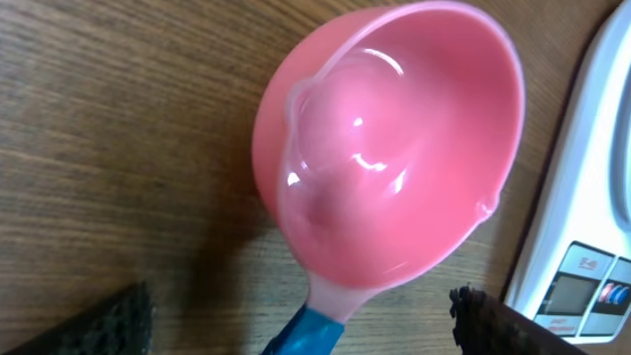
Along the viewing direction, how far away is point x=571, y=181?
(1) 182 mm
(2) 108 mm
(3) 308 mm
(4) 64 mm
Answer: (1) 182 mm
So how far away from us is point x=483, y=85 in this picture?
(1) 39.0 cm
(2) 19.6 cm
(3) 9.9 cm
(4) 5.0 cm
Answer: (3) 9.9 cm
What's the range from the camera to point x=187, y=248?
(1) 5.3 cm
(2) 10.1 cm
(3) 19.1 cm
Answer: (2) 10.1 cm
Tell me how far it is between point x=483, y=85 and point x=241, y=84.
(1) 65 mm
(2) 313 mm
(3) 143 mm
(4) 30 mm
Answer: (1) 65 mm
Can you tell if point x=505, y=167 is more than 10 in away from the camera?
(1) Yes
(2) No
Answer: (2) No
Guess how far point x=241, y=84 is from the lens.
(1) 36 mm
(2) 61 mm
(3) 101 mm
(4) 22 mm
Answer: (3) 101 mm
